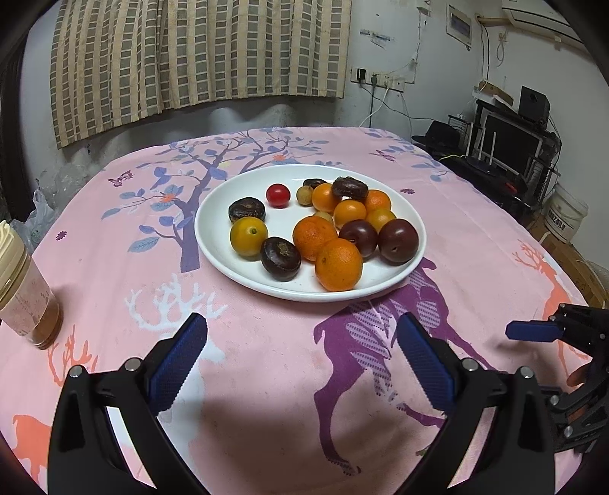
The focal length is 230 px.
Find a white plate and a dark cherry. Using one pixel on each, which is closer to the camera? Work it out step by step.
White plate: pixel (212, 224), depth ≈ 24.3 cm
Dark cherry: pixel (398, 238), depth ≈ 19.8 cm
Compare the depths: 19.8 < 24.3
Closer: dark cherry
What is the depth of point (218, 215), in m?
0.260
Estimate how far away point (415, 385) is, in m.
0.139
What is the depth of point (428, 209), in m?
0.324
